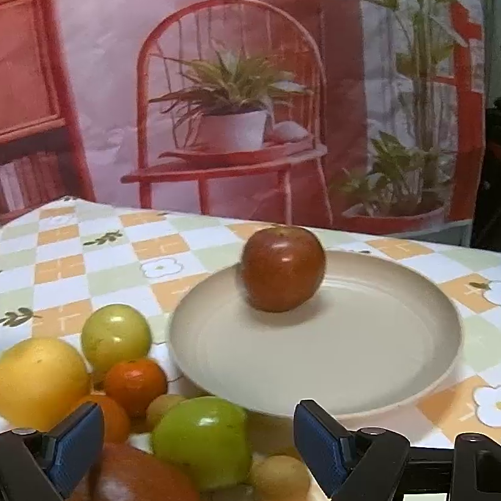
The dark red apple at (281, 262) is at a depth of 0.311 m.
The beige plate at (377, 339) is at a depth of 0.290 m.
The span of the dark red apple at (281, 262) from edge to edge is 0.062 m.
